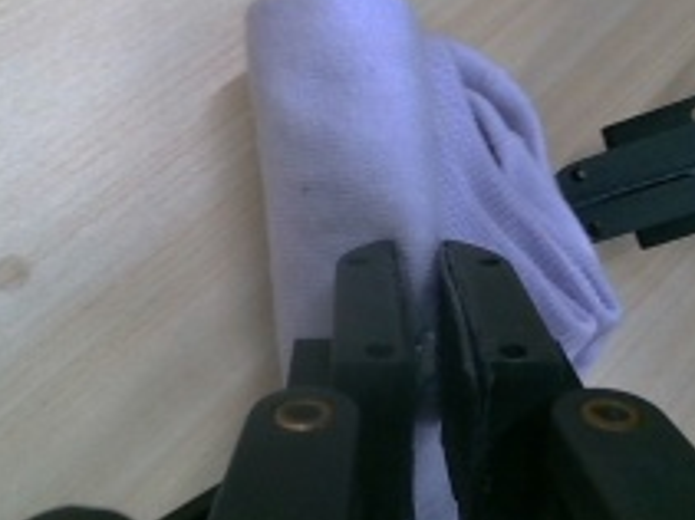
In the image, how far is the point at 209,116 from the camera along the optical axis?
142 mm

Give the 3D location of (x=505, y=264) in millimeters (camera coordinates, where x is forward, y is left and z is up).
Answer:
(96, -21, -1)

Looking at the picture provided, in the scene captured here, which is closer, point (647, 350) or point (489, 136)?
point (489, 136)

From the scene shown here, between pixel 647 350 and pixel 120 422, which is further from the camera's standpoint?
pixel 647 350

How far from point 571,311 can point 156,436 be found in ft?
0.262

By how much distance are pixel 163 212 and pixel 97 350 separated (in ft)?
0.093

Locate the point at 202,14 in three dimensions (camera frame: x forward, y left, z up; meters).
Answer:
(0.144, 0.029, 0.049)

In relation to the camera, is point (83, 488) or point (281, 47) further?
point (83, 488)

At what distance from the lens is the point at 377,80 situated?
0.307ft

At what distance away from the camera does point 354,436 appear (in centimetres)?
6.6

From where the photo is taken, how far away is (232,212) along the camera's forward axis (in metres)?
0.142

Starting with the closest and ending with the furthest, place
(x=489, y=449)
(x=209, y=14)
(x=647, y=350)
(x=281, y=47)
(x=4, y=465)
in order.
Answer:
(x=489, y=449)
(x=281, y=47)
(x=4, y=465)
(x=209, y=14)
(x=647, y=350)

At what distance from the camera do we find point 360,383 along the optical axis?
0.075 metres

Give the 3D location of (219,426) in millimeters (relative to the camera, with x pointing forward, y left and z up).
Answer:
(137, 25, -32)

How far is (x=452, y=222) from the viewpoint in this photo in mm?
125

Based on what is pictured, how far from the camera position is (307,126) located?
0.097 metres

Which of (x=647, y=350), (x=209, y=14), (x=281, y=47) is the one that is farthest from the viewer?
(x=647, y=350)

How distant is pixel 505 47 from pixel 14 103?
0.362 feet

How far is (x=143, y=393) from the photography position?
13.2 centimetres

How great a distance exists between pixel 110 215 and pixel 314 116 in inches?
2.17

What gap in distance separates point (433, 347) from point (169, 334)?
59mm

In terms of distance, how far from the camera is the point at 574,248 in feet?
0.434

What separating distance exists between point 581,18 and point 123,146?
120 mm
